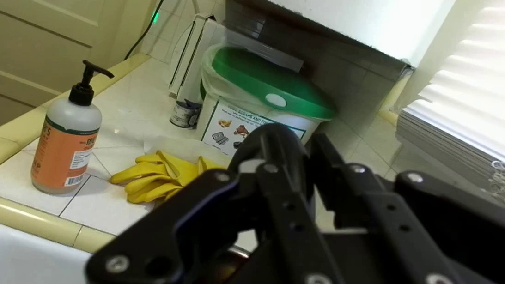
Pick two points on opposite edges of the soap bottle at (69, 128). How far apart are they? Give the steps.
Real span ≈ 18.0 cm
Edge pixels: (49, 193), (91, 63)
Apparent span = √((91 − 49)² + (193 − 63)²) = 137 px
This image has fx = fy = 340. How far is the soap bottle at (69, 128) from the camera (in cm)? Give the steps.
Depth = focal length × real span ÷ apparent span = 340 × 18.0 ÷ 137 = 44.7 cm
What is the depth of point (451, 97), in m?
0.387
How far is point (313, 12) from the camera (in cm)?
53.2
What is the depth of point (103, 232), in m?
0.428
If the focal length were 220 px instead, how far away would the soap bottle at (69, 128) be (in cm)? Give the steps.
Depth = focal length × real span ÷ apparent span = 220 × 18.0 ÷ 137 = 28.9 cm
